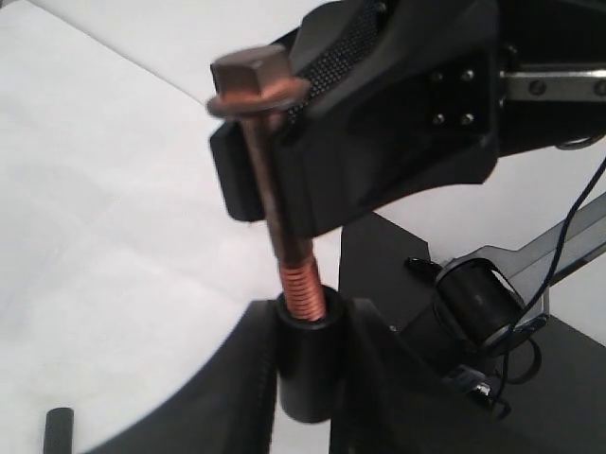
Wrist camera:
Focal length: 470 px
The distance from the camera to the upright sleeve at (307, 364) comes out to 10.4cm.
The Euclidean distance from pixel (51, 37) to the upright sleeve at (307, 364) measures 75.2cm.
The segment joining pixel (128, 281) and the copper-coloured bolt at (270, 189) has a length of 40.2cm.
